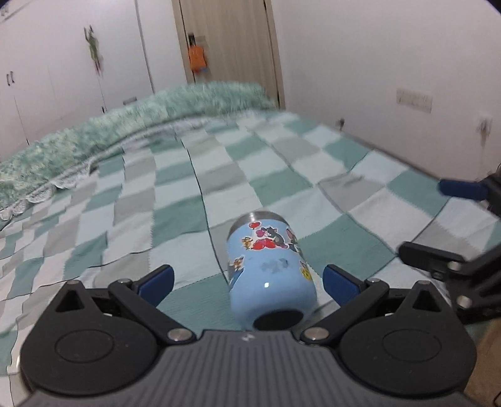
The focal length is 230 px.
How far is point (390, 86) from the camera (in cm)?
112.4
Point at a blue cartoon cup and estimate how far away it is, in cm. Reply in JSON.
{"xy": [272, 287], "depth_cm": 17.9}
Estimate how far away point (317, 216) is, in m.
0.342
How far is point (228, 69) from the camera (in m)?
1.874
